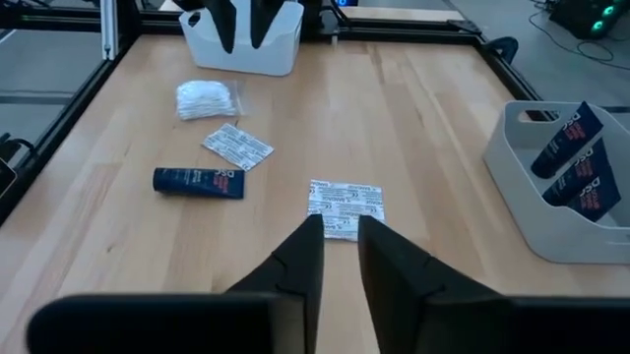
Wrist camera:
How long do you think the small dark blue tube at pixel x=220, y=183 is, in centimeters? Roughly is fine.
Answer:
About 10 centimeters
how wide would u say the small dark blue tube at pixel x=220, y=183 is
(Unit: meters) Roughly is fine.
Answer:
About 0.03 meters
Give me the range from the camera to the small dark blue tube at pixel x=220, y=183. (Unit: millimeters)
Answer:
About 383 millimeters
